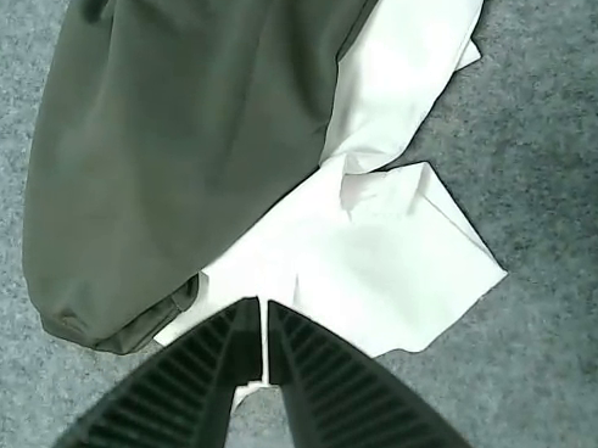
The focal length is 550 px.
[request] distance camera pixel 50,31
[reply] about 0.331 m
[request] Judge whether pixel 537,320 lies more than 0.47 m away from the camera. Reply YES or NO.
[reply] NO
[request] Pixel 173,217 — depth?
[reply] about 0.258 m
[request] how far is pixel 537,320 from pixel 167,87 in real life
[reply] about 0.211 m
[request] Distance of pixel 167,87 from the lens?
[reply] about 0.258 m
